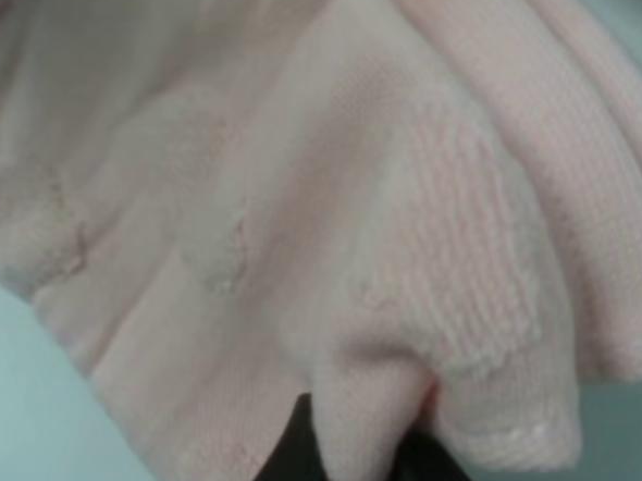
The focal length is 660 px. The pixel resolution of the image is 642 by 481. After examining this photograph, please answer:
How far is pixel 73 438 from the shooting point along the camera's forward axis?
167 mm

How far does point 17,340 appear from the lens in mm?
163

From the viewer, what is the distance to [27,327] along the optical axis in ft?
0.529

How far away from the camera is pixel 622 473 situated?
142 millimetres

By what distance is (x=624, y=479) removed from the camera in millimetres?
142

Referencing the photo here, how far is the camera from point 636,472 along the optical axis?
0.465 feet

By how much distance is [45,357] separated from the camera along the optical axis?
0.534 feet

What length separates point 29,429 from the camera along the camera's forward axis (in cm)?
16.9

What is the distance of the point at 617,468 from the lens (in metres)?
0.142
